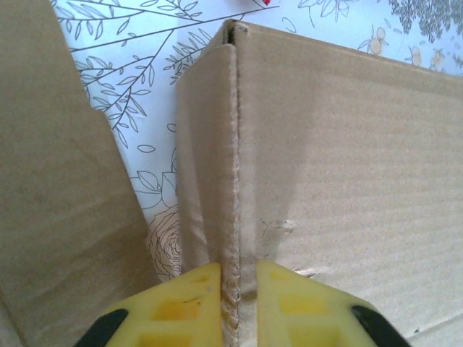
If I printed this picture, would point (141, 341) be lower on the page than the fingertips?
yes
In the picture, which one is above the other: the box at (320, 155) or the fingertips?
the box at (320, 155)
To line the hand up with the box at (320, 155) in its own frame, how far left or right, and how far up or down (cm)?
right by 3.2, up by 3.0
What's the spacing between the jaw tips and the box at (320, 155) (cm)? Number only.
5.5
